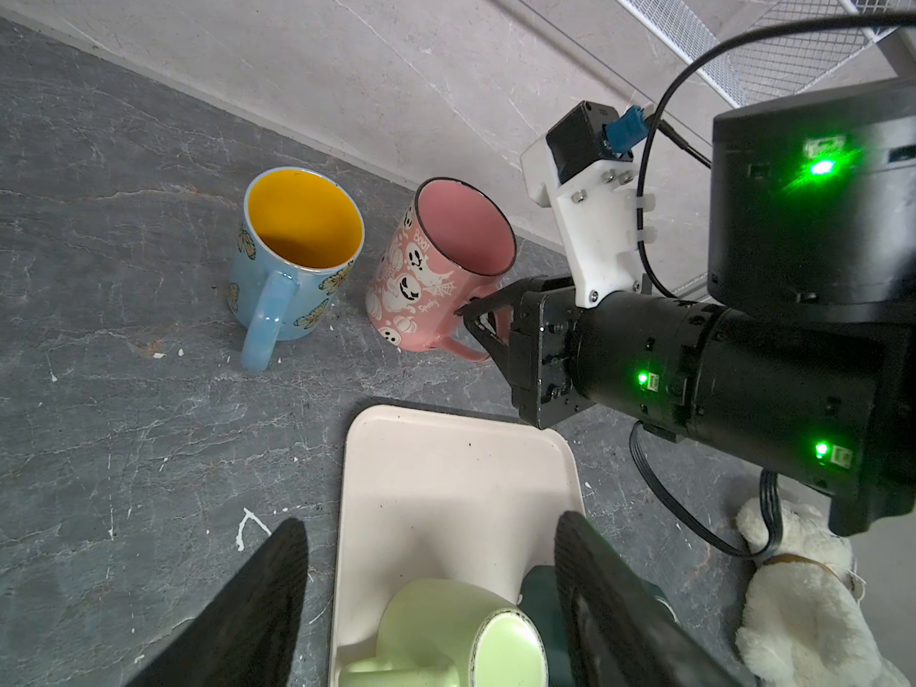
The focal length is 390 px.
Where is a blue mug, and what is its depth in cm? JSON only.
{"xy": [291, 270], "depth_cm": 26.0}
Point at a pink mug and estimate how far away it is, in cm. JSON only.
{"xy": [441, 257], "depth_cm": 26.3}
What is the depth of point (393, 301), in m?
0.311
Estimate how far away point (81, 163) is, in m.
0.330
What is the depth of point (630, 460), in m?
0.517
